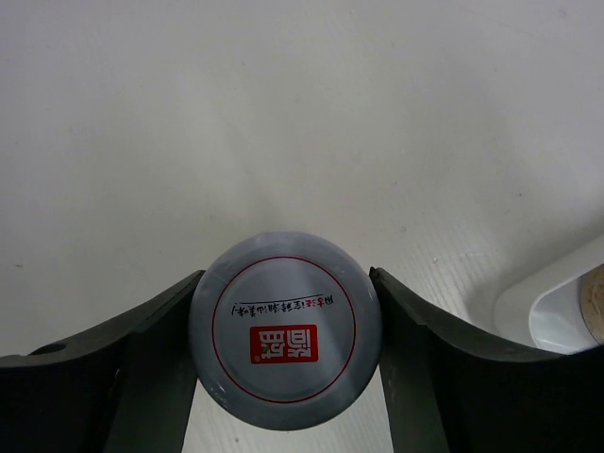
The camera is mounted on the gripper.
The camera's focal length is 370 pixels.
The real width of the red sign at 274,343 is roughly 0.011 metres.
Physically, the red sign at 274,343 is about 0.020 metres in length.
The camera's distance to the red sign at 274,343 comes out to 0.111 metres.
